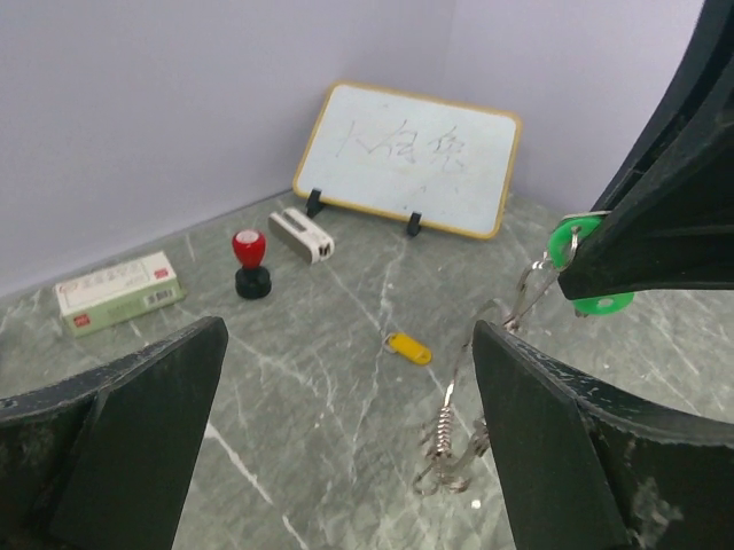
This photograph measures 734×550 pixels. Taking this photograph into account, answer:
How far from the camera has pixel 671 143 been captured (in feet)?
0.418

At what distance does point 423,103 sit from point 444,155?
9.7 cm

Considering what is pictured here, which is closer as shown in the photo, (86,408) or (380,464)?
(86,408)

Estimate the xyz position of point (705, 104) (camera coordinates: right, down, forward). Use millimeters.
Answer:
(85, -43, 111)

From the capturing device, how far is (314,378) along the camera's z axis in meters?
0.434

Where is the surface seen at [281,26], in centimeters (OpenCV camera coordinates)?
(-11.2, -33.3, 59.1)

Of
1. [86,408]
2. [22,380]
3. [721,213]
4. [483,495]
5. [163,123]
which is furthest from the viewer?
[163,123]

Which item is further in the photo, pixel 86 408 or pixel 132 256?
pixel 132 256

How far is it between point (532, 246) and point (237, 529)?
20.06 inches

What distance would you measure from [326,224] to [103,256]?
0.963 ft

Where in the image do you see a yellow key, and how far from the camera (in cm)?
[410,347], 46.6 cm

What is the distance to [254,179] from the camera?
27.11 inches

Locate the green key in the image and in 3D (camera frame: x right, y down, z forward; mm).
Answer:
(563, 242), at (69, -12, 155)

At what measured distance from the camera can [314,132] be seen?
26.73 inches

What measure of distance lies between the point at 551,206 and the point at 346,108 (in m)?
0.391

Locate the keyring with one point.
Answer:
(444, 429)

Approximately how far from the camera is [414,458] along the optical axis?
376 mm

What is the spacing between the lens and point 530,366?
102mm

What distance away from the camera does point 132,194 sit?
56.5 centimetres

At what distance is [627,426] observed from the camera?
0.065m
